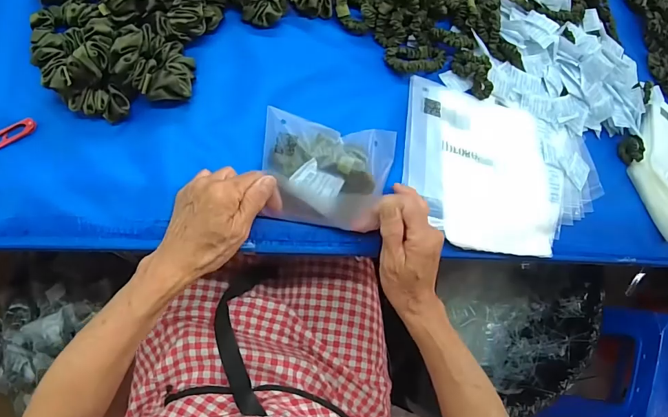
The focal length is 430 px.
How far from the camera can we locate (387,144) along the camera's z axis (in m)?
0.410

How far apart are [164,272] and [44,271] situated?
0.727 metres

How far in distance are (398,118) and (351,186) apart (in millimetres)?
125

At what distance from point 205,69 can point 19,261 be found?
2.550ft

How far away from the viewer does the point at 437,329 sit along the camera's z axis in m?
0.408

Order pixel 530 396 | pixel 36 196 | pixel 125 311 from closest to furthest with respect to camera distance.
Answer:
pixel 125 311 → pixel 36 196 → pixel 530 396

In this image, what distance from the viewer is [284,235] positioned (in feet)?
1.376

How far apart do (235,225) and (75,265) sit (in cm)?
70.5

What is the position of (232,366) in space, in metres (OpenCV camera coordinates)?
(-0.113, 0.181, 0.453)

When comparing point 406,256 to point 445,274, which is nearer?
point 406,256

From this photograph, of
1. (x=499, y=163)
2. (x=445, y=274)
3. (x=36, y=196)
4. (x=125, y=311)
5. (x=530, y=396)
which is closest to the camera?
(x=125, y=311)

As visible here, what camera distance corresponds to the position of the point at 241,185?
0.355 meters

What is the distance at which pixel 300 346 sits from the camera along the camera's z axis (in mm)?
552

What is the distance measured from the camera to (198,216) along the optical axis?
1.118 ft

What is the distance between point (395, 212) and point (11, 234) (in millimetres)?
389

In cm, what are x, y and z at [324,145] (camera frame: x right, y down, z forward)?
(-0.8, -5.9, 39.4)

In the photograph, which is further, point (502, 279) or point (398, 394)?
point (502, 279)

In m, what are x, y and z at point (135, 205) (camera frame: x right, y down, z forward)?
(-0.194, -0.006, 0.387)

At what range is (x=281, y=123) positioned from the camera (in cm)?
39.1

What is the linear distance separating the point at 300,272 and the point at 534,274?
69.4cm

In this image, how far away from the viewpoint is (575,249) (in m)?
0.518

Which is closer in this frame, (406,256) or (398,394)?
(406,256)

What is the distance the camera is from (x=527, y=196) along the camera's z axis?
498mm
